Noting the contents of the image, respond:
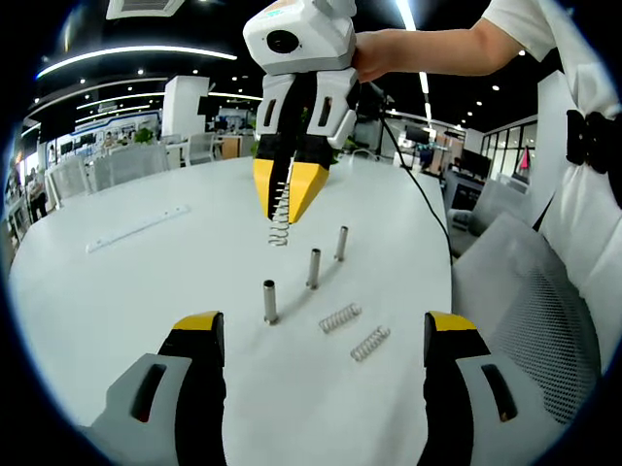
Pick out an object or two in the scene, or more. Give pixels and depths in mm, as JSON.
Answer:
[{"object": "pins", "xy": [269, 300], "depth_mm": 187}]

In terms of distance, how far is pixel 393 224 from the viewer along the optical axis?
0.50m

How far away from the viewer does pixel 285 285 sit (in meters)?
0.27

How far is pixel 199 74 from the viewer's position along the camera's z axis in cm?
389.7

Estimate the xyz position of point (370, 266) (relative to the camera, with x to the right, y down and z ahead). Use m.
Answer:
(0.084, 0.064, 0.329)

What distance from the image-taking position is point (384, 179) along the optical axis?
3.450ft

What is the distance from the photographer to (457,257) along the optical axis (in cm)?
104.8

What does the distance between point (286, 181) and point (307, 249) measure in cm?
20.5

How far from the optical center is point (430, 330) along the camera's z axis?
8.7 cm

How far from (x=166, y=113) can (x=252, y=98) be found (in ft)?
8.97

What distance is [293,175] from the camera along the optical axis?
5.70 inches

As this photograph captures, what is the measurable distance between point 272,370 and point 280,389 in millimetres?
22

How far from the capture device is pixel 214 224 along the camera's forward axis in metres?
0.39

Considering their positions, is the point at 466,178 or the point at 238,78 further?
the point at 238,78

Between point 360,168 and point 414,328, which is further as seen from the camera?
point 360,168

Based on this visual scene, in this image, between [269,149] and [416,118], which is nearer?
[269,149]

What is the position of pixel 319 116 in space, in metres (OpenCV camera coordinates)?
(0.000, -0.081, 0.134)

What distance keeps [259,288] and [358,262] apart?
0.547ft
